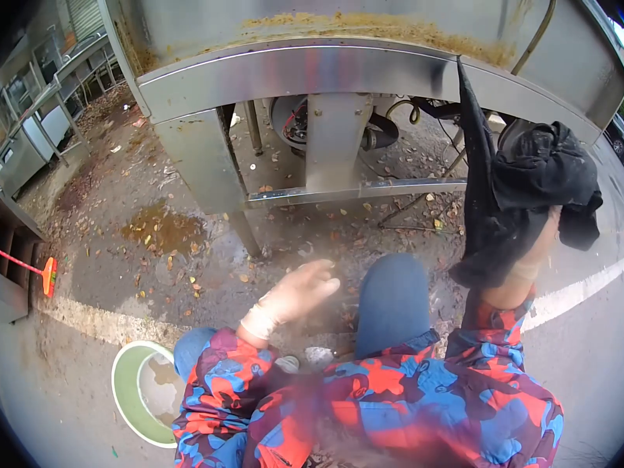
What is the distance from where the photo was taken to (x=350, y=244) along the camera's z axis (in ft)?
3.235

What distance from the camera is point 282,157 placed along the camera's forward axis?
1.207 meters

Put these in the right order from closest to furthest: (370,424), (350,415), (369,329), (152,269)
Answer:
(370,424) → (350,415) → (369,329) → (152,269)

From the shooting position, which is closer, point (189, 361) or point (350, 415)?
point (350, 415)

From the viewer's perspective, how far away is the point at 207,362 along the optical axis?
289 millimetres

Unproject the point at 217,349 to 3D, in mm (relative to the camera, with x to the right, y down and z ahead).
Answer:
(-140, 167, 299)

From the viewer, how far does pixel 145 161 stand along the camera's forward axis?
4.103 feet

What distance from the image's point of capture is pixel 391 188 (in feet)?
1.851

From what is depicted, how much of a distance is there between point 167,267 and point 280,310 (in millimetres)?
847

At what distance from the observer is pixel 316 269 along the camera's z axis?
1.262 feet

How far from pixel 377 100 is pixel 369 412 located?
59.32 inches

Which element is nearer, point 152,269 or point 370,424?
point 370,424

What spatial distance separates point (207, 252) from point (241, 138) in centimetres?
72.8

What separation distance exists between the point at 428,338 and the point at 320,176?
1.403ft

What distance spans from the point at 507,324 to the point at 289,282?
0.317 meters

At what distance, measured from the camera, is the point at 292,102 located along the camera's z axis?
41.5cm

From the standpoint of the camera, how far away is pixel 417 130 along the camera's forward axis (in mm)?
1319

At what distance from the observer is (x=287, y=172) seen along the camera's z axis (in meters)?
1.191

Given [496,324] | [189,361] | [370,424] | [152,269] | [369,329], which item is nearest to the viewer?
[370,424]

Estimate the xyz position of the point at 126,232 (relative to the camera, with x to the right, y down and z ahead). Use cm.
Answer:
(-101.2, -0.6, 100.6)

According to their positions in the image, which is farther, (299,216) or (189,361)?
(299,216)

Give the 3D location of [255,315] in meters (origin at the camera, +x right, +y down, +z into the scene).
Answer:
(-0.082, 0.117, 0.323)

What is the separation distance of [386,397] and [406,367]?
2.92 inches
